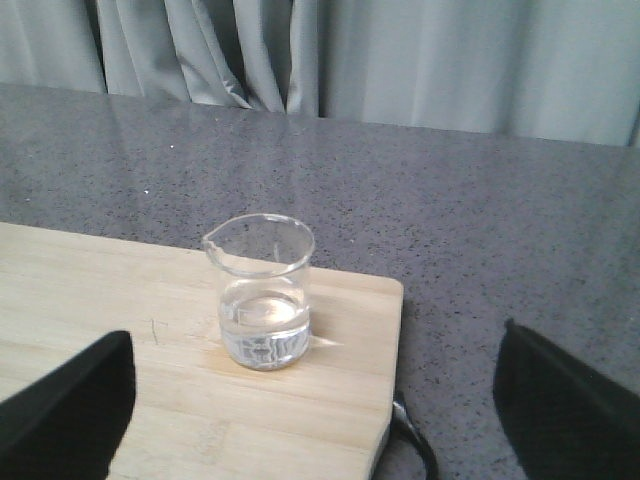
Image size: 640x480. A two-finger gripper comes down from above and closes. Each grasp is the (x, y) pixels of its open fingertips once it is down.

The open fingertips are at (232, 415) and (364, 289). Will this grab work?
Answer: No

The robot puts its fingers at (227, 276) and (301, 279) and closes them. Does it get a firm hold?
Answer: No

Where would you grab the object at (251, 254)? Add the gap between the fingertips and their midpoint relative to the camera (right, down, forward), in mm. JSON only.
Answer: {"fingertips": [[183, 298], [336, 287]], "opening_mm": 72, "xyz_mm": [-30, 30, 234]}

